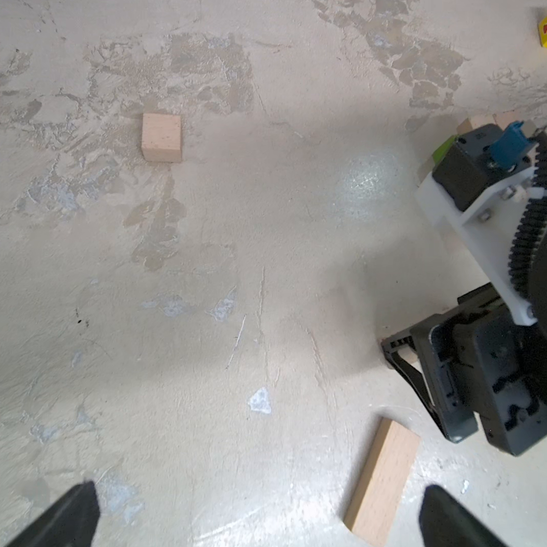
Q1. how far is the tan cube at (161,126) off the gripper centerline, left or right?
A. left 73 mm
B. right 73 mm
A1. A. left 73 mm

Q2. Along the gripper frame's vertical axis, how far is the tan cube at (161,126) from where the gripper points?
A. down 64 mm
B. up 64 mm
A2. B. up 64 mm

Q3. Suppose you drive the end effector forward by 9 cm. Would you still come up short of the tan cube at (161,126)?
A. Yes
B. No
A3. A. Yes

